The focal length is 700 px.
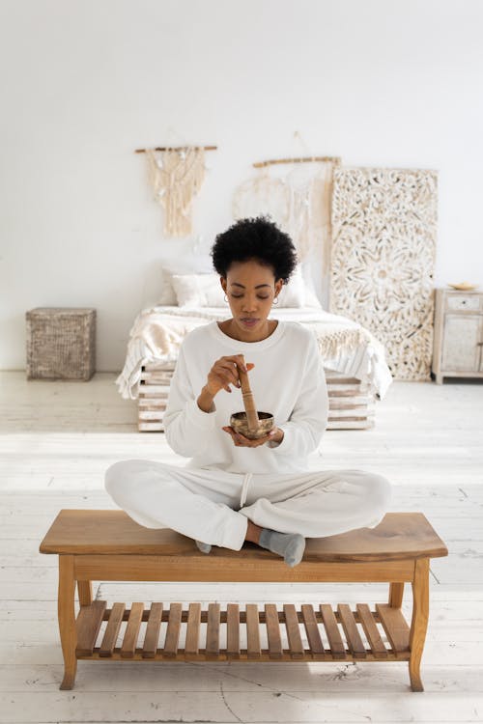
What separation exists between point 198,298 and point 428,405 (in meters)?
1.69

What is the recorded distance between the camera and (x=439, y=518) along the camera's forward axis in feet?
8.60

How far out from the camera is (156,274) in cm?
538

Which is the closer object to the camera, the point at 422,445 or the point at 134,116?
the point at 422,445

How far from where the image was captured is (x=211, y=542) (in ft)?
5.07

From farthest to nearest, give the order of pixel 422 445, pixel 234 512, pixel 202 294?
1. pixel 202 294
2. pixel 422 445
3. pixel 234 512

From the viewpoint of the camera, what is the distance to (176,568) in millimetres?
1544

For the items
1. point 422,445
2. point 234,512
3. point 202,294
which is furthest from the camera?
point 202,294

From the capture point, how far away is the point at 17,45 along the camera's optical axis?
5.06m

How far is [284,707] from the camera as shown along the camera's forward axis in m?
1.54

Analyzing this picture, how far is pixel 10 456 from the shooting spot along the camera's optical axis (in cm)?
330

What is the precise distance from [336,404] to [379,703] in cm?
244

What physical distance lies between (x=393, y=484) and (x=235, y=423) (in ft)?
5.28

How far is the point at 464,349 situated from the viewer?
521 centimetres

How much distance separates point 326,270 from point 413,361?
0.97 metres

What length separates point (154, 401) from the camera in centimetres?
381

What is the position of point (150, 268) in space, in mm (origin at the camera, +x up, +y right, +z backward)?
(716, -701, -5375)

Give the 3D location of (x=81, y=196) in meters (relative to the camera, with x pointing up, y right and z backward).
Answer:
(1.25, -1.20, -5.27)

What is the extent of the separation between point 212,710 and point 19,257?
4.40 metres

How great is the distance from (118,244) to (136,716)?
425cm

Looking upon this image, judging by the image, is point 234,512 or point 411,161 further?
point 411,161

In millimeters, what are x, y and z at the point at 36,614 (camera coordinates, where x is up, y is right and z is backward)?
(-685, -557, -1899)

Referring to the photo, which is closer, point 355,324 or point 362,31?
point 355,324
